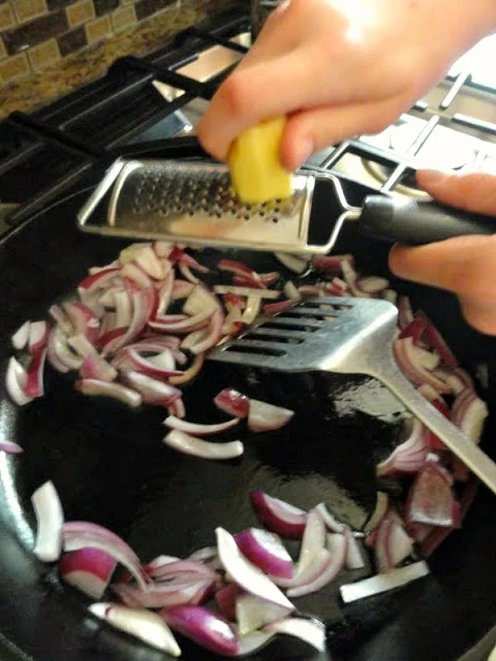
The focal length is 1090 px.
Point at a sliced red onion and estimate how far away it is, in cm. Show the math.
Location: (165, 593)
Edges: (118, 597), (210, 588)
Span in pixels = sqrt((210 - 118)^2 + (597 - 588)^2) = 92 px
Physical span: about 4.6 cm
Depth = focal length * physical span / span in pixels = 1090 * 4.6 / 92 = 54.5 cm
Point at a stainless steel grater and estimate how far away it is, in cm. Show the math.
Location: (205, 208)
Edges: (91, 197), (340, 222)
Span in pixels = sqrt((340 - 91)^2 + (222 - 197)^2) = 250 px
Physical span: about 13.5 cm
Depth = focal length * physical span / span in pixels = 1090 * 13.5 / 250 = 58.9 cm
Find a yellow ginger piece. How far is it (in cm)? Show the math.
Location: (260, 163)
Edges: (257, 203), (261, 122)
Span in pixels = sqrt((261 - 257)^2 + (203 - 122)^2) = 81 px
Physical span: about 3.9 cm
Depth = focal length * physical span / span in pixels = 1090 * 3.9 / 81 = 52.5 cm
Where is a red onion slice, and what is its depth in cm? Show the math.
Location: (384, 582)
Edges: (341, 596), (428, 567)
Span in pixels = sqrt((428 - 341)^2 + (596 - 567)^2) = 92 px
Physical span: about 4.6 cm
Depth = focal length * physical span / span in pixels = 1090 * 4.6 / 92 = 54.5 cm
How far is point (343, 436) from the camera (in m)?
0.608
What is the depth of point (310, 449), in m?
0.602
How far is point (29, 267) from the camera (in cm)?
65.6
